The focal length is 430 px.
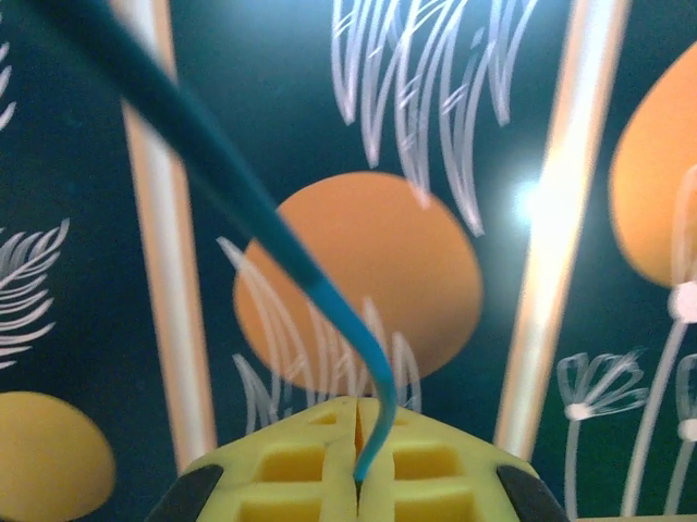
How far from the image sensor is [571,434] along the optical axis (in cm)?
48.0

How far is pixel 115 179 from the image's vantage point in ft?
1.165

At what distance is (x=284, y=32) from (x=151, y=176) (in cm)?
15.8

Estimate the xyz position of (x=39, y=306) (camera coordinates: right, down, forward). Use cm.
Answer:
(-28.1, 3.9, 39.0)

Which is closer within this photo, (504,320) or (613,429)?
(504,320)

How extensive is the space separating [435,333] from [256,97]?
269 mm

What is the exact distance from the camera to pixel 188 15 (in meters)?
0.317

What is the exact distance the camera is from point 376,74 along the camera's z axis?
0.339 meters

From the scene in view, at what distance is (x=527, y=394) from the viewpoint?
17.99 inches

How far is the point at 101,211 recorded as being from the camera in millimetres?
363

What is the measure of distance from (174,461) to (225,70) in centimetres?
39.8

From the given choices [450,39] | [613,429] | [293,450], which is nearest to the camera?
[293,450]

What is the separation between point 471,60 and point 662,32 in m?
0.154

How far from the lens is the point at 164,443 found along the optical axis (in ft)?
1.484

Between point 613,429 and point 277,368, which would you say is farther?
point 613,429

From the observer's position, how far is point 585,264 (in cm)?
40.8

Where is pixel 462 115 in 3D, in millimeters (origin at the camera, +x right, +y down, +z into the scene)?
(95, -122, 354)

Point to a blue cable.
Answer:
(327, 294)
